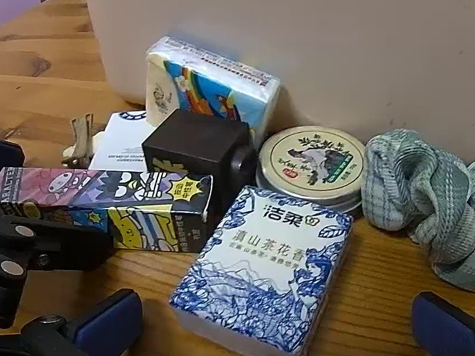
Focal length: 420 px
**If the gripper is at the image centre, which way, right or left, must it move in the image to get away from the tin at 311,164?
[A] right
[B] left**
B

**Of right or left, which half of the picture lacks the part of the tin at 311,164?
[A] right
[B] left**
B

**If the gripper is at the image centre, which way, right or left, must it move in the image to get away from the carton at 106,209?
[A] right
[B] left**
A

